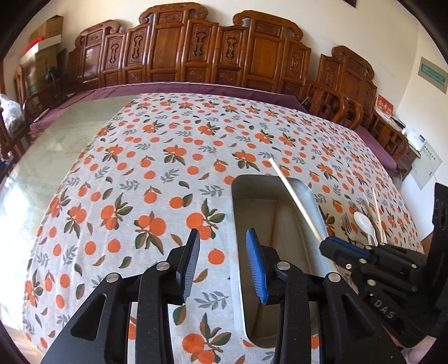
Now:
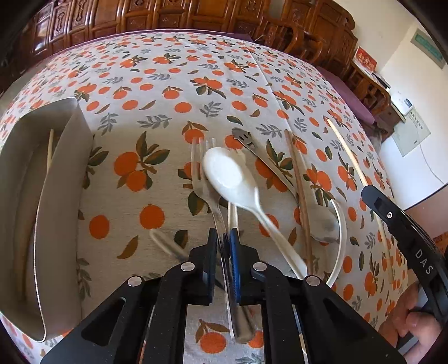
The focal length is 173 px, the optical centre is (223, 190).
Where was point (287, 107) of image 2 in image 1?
[361, 183]
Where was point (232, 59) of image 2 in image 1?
[322, 142]
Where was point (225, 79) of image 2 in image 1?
[330, 165]
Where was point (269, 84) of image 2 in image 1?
[348, 165]
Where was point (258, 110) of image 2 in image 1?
[352, 188]
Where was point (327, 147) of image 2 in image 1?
[381, 206]
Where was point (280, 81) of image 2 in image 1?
[351, 160]
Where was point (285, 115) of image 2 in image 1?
[362, 189]
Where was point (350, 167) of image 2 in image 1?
[392, 214]
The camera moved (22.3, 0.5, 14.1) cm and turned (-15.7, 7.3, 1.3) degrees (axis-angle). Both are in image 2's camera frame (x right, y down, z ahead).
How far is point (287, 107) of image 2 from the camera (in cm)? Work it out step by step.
Match in image 1: (361, 183)
Lens distortion: too large to triangulate
Estimated depth ≈ 24.4 cm
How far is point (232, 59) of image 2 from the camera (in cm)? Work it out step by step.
Match in image 1: (322, 142)
Lens distortion: too large to triangulate
Estimated depth ≈ 29.2 cm
